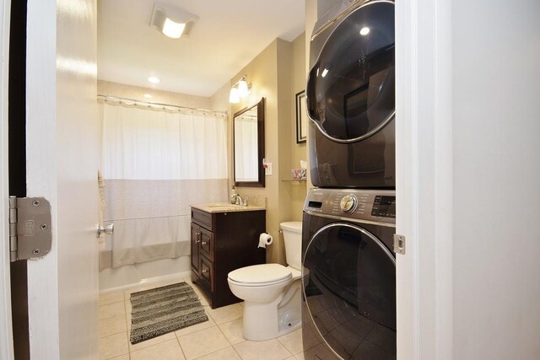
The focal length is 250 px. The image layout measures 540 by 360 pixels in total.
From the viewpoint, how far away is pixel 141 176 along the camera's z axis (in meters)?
2.78

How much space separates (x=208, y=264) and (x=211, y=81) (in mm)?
2238

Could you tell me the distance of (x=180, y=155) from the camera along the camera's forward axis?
9.82 feet

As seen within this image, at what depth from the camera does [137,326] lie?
199cm

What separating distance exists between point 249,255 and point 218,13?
207 cm

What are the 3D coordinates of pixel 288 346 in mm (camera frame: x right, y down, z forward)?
(132, 1159, 1741)

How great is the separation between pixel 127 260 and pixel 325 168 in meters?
2.57

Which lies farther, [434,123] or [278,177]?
[278,177]

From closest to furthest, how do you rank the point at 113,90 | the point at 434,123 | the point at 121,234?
the point at 434,123 → the point at 121,234 → the point at 113,90

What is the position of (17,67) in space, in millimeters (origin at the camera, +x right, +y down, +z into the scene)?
(-398, -177, 393)

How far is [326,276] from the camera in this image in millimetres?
1154

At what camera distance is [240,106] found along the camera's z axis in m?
2.97

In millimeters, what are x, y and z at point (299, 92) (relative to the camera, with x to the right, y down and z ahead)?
(263, -772, 2195)

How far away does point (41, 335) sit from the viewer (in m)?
0.40

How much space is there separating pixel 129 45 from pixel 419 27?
8.45ft

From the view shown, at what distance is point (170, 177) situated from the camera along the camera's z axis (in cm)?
293

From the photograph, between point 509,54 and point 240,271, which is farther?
point 240,271

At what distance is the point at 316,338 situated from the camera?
1222 mm

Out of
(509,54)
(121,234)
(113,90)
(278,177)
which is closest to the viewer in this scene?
(509,54)

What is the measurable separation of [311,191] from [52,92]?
1060 millimetres

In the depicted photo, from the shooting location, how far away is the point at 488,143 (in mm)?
770

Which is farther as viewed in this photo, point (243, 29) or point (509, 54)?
point (243, 29)

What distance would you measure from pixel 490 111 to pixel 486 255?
45 cm
